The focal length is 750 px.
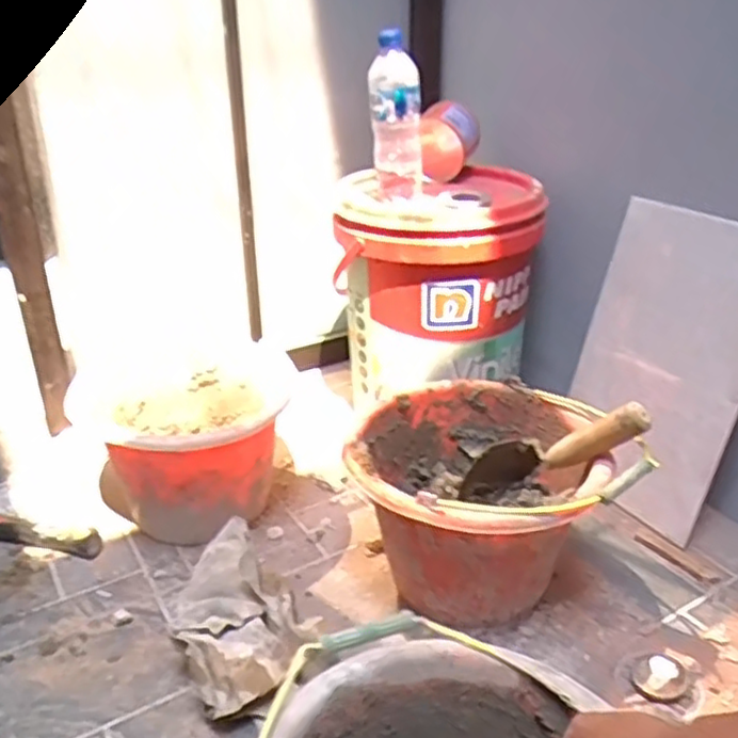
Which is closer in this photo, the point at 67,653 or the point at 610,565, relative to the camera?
the point at 67,653

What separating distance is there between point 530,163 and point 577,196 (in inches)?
4.40

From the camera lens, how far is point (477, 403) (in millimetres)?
960

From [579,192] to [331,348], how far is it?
0.509 metres

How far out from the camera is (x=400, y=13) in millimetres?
1301

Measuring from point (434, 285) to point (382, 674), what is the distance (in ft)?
1.942

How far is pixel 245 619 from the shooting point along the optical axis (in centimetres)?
78.5

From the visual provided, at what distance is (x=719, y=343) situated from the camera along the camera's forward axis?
37.56 inches

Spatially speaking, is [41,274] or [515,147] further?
[515,147]

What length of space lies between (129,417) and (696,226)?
81.6cm

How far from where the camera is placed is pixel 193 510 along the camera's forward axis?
94.5 centimetres

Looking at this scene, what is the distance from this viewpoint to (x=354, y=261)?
107.5 cm

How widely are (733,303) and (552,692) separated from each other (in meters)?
0.617

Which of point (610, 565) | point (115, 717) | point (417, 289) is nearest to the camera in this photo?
point (115, 717)

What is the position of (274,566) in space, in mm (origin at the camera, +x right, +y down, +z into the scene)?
(-119, 249, 944)

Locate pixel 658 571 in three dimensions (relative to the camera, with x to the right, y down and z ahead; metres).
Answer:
(0.351, 0.245, 0.909)

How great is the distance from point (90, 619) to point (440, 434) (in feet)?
1.544

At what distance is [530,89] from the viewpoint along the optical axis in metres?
1.098

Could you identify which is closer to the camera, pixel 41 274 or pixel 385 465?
pixel 385 465

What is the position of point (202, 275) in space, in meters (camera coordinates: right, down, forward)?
(-0.282, -0.158, 1.269)

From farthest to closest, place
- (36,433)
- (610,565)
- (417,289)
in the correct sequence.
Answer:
(36,433), (417,289), (610,565)

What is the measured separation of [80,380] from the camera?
1258 millimetres

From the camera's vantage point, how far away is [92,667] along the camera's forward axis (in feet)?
2.645
